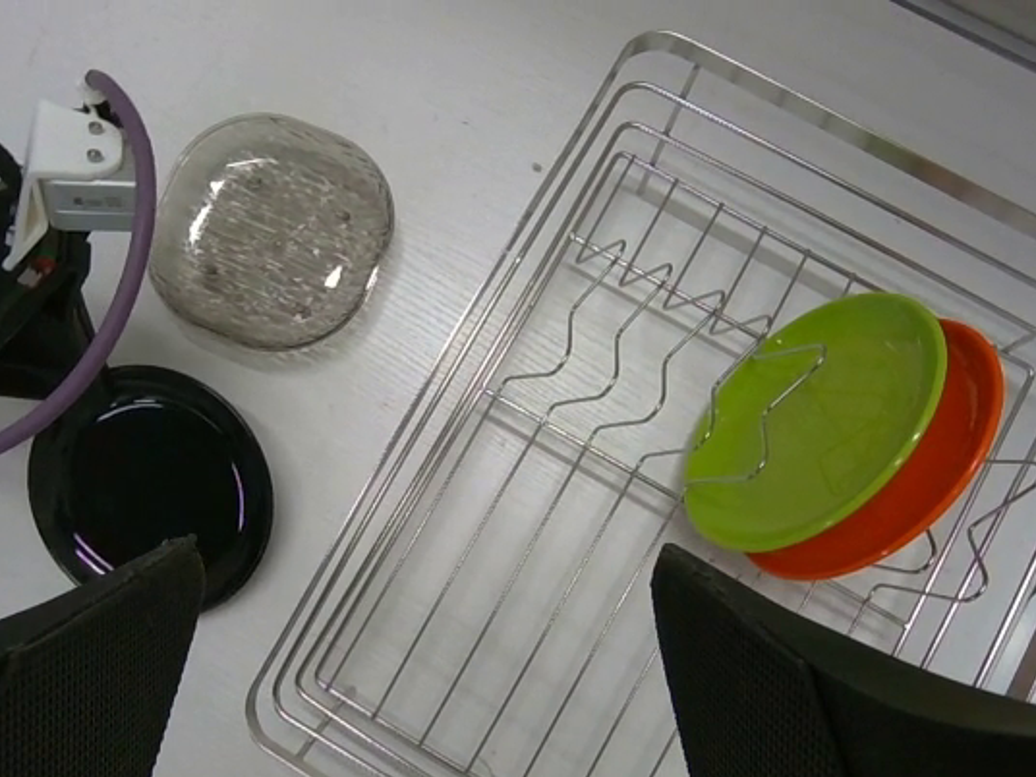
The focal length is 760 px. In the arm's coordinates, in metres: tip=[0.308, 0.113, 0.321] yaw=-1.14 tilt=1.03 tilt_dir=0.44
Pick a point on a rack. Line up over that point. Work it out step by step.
Rack: pixel (462, 677)
Where the gripper would land: (461, 576)
Gap right in the picture ≈ 0.001 m
Gap up in the picture ≈ -0.059 m
Picture right, in the arm's axes = (cos(yaw), sin(yaw)) = (cos(-1.14), sin(-1.14)) = (0.418, -0.909)
Picture up, in the arm's axes = (-sin(yaw), cos(yaw)) = (0.909, 0.418)
Move = gap right × picture right + gap up × picture up = 0.001 × (0.418, -0.909) + (-0.059) × (0.909, 0.418) = (-0.053, -0.026) m
Goal = tip + move = (0.308, 0.113) + (-0.053, -0.026) = (0.255, 0.087) m
Length of the move = √((-0.053)² + (-0.026)²) = 0.059 m
Already lined up (within 0.02 m)? 0.059 ≥ 0.02, so no
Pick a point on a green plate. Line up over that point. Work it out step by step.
Green plate: pixel (835, 435)
Where the gripper would land: (461, 576)
Gap right in the picture ≈ 0.179 m
Gap up in the picture ≈ 0.065 m
Picture right, in the arm's axes = (cos(yaw), sin(yaw)) = (cos(-1.14), sin(-1.14)) = (0.418, -0.909)
Picture up, in the arm's axes = (-sin(yaw), cos(yaw)) = (0.909, 0.418)
Move = gap right × picture right + gap up × picture up = 0.179 × (0.418, -0.909) + 0.065 × (0.909, 0.418) = (0.134, -0.136) m
Goal = tip + move = (0.308, 0.113) + (0.134, -0.136) = (0.442, -0.023) m
Length of the move = √(0.134² + (-0.136)²) = 0.191 m
Already lined up (within 0.02 m)? 0.191 ≥ 0.02, so no
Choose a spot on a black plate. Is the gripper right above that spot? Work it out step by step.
Black plate: pixel (149, 464)
Where the gripper would land: (461, 576)
Gap right in the picture ≈ -0.187 m
Gap up in the picture ≈ 0.066 m
Picture right, in the arm's axes = (cos(yaw), sin(yaw)) = (cos(-1.14), sin(-1.14)) = (0.418, -0.909)
Picture up, in the arm's axes = (-sin(yaw), cos(yaw)) = (0.909, 0.418)
Move = gap right × picture right + gap up × picture up = -0.187 × (0.418, -0.909) + 0.066 × (0.909, 0.418) = (-0.018, 0.198) m
Goal = tip + move = (0.308, 0.113) + (-0.018, 0.198) = (0.290, 0.311) m
Length of the move = √((-0.018)² + 0.198²) = 0.199 m
Lined up (within 0.02 m)? 0.199 ≥ 0.02, so no
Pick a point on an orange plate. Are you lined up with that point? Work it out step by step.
Orange plate: pixel (951, 449)
Where the gripper would land: (461, 576)
Gap right in the picture ≈ 0.210 m
Gap up in the picture ≈ 0.053 m
Picture right, in the arm's axes = (cos(yaw), sin(yaw)) = (cos(-1.14), sin(-1.14)) = (0.418, -0.909)
Picture up, in the arm's axes = (-sin(yaw), cos(yaw)) = (0.909, 0.418)
Move = gap right × picture right + gap up × picture up = 0.210 × (0.418, -0.909) + 0.053 × (0.909, 0.418) = (0.136, -0.169) m
Goal = tip + move = (0.308, 0.113) + (0.136, -0.169) = (0.444, -0.056) m
Length of the move = √(0.136² + (-0.169)²) = 0.217 m
Lined up (within 0.02 m)? 0.217 ≥ 0.02, so no
